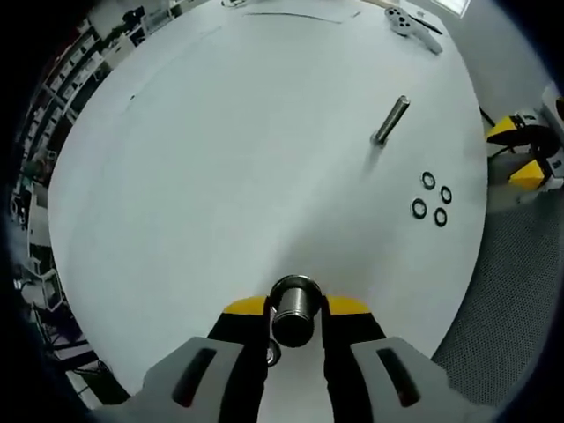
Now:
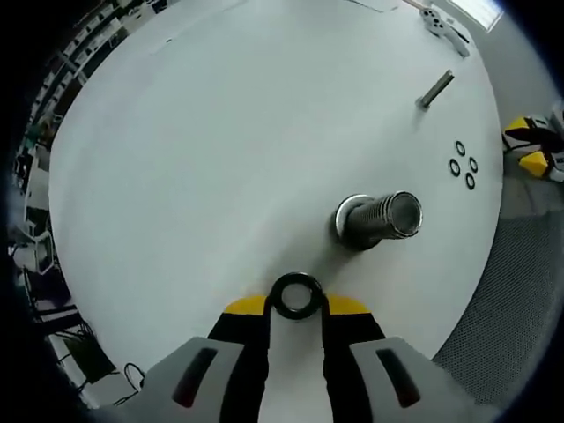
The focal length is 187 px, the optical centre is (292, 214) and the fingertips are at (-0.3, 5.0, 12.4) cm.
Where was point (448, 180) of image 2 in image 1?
[413, 224]
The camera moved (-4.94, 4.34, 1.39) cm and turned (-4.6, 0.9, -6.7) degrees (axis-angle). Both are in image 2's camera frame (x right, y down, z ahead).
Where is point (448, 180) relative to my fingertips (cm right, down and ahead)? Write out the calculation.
Same point in image 1: (413, 224)
Lens distortion: too large to triangulate
Depth ~ 13.3 cm
Right of the camera ~ 15.4 cm
Down from the camera ~ -3.3 cm
From the fingertips = (right, down, depth) - fingertips = (15.4, -3.3, 13.3) - (-0.3, 5.0, 12.4) = (15.7, -8.3, 0.9) cm
Between the fingers? no
